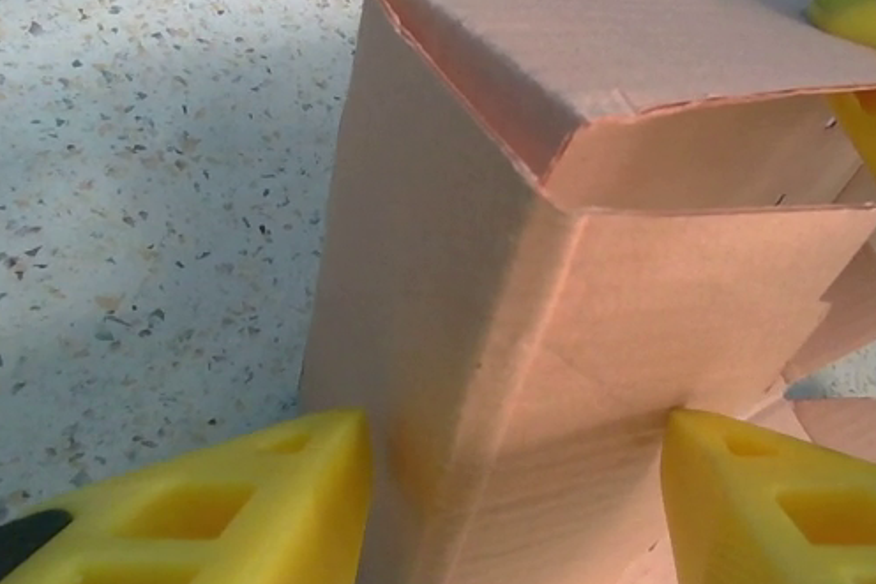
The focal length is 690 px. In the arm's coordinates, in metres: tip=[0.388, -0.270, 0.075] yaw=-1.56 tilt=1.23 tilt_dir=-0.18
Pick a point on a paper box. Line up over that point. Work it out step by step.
Paper box: at (525, 355)
Spot straight below the gripper: (516, 445)
Offset right in the image ≈ -0.013 m
Offset up in the image ≈ -0.002 m
Image right, in the arm's axes = (cos(yaw), sin(yaw)) = (cos(-1.56), sin(-1.56)) = (0.011, -1.000)
Image up, in the arm's axes = (-sin(yaw), cos(yaw)) = (1.000, 0.011)
Move = offset right · image right + offset up · image up = -0.013 · (0.011, -1.000) + (-0.002) · (1.000, 0.011) = (-0.002, 0.013) m
Goal = tip + move = (0.388, -0.270) + (-0.002, 0.013) = (0.386, -0.257) m
Length of the move = √((-0.002)² + 0.013²) = 0.013 m
Lined up before moving (within 0.02 m)? 0.013 < 0.02, so yes
